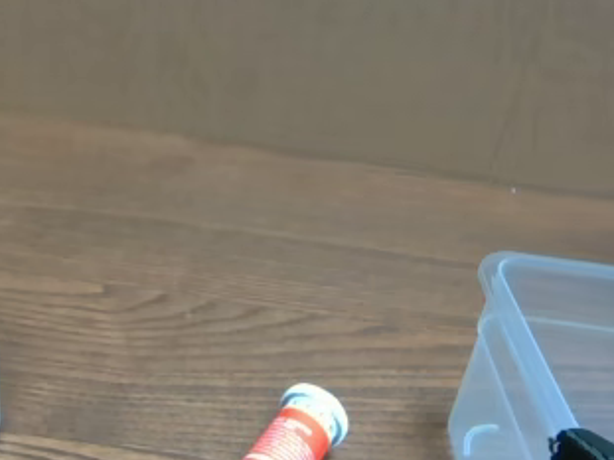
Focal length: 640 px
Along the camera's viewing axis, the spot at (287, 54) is 574 millimeters out.
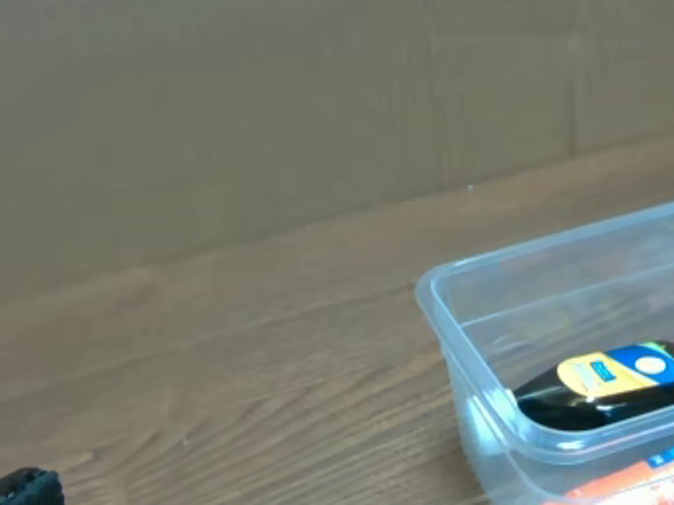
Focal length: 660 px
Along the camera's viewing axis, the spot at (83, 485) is 362 millimeters out.
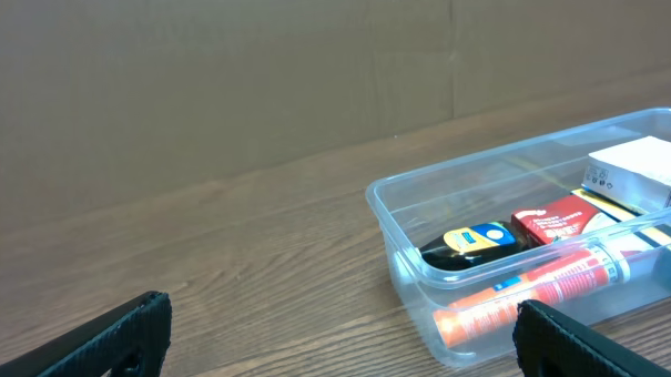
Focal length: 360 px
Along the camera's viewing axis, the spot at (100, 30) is 478 millimeters out.
